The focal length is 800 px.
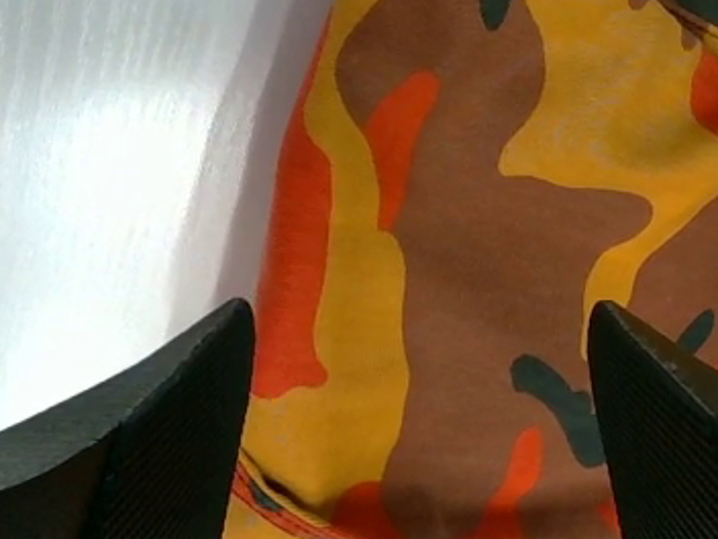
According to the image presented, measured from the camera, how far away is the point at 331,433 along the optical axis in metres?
0.232

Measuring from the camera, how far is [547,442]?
0.867 feet

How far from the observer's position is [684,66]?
0.221 meters

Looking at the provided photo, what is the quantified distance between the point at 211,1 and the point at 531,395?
0.151 metres

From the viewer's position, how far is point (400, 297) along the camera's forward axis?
22.4 centimetres

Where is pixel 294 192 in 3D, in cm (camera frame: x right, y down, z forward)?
(-1.5, -1.9, 20.0)

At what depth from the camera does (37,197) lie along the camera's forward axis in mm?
205

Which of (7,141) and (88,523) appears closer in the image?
(88,523)

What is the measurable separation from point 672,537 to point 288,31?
0.147 m

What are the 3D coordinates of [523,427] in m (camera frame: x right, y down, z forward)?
(0.053, 0.051, 0.258)

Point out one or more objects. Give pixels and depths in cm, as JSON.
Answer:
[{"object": "trousers", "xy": [496, 178], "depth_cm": 22.0}]

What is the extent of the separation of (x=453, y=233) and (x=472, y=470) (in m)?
0.084

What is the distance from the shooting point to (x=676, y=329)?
273 mm

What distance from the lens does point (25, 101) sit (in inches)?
7.53

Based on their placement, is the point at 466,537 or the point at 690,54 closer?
the point at 690,54

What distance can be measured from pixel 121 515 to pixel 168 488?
1.5cm

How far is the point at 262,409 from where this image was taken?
0.720ft

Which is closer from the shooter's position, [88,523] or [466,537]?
[88,523]
